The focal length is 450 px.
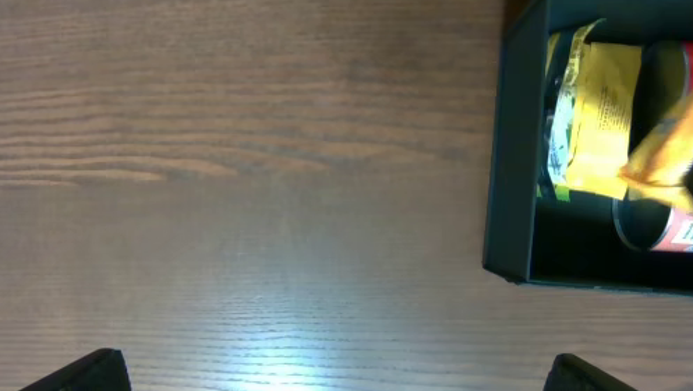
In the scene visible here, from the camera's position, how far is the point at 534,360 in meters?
0.349

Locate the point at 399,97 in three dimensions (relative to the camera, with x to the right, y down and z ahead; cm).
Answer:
(4.1, -7.7, 36.1)

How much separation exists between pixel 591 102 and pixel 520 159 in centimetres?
7.5

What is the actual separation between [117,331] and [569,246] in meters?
0.366

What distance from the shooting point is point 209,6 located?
14.54 inches

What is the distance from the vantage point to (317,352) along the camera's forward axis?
355mm

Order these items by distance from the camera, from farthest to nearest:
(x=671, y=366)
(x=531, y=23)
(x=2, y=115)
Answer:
(x=2, y=115) > (x=671, y=366) > (x=531, y=23)

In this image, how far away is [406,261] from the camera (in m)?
0.356

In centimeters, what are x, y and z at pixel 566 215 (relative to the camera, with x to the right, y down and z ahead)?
(16.9, 1.6, 35.2)

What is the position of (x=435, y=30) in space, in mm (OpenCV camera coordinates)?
(70, -130, 363)

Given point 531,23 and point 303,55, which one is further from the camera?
point 303,55

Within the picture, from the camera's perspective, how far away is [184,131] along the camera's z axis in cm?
36.5

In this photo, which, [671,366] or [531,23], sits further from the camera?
[671,366]

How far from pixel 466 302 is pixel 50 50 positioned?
397mm

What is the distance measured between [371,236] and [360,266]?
25 millimetres

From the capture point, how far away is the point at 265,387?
355 millimetres

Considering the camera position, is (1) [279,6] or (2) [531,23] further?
(1) [279,6]

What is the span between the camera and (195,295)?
0.360 meters

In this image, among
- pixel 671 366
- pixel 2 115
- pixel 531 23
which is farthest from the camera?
pixel 2 115

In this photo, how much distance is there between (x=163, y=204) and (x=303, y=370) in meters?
0.175

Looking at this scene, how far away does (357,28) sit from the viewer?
365mm

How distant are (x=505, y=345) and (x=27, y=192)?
40.9 centimetres

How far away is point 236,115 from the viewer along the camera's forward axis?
365 mm
